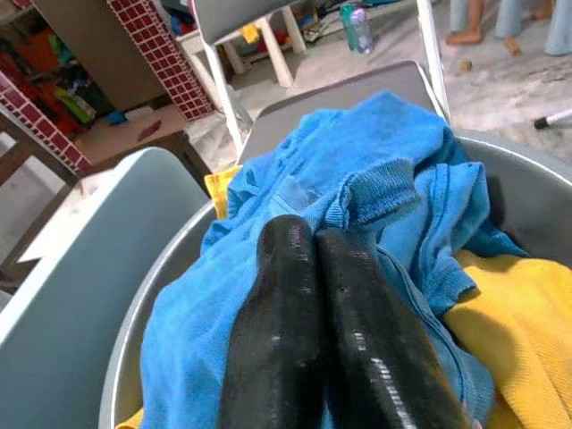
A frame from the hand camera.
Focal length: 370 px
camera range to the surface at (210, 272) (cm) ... 17.9
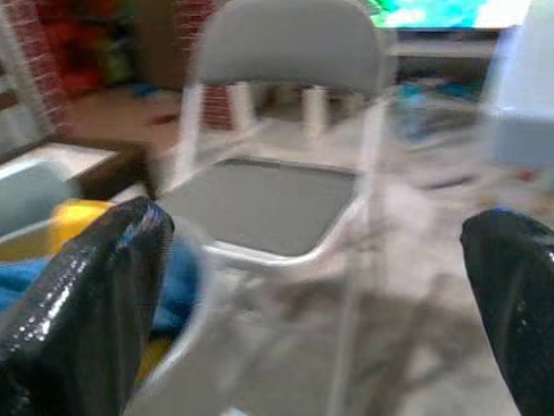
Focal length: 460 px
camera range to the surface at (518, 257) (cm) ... 7.9
